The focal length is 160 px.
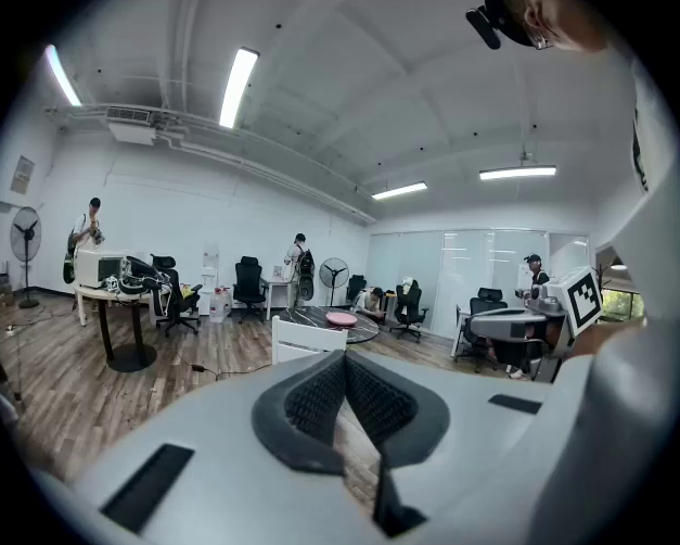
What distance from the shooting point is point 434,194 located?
135.26 inches

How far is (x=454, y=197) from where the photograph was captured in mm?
3068

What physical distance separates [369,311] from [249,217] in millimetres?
2910

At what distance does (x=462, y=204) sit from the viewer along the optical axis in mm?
2943

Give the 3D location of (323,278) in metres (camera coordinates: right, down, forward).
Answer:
(-0.404, 0.148, 4.047)

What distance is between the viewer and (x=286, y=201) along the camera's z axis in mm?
3379

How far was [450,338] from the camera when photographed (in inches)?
114.36

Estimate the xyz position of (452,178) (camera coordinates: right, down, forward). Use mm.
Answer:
(2555, -2139, 2977)

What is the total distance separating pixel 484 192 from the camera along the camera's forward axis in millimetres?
2576

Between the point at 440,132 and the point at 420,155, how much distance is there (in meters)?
0.645

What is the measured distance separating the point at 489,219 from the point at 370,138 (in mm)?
2885

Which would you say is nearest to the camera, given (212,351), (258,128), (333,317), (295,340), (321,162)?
(295,340)

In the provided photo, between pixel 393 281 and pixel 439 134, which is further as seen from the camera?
pixel 393 281

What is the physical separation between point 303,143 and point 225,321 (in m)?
3.822

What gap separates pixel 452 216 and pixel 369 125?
8.367ft

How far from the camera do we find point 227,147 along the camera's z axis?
226.5 centimetres

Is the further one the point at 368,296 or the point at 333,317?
the point at 368,296

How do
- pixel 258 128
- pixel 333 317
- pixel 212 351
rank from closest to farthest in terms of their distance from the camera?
pixel 333 317 → pixel 212 351 → pixel 258 128

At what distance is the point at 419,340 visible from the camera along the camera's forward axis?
2.697m

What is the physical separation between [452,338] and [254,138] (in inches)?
218.09

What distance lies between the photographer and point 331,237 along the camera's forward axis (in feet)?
13.724

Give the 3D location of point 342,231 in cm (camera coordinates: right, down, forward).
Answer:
(5.9, -111.4, 439.6)

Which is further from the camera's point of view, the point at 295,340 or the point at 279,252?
the point at 279,252
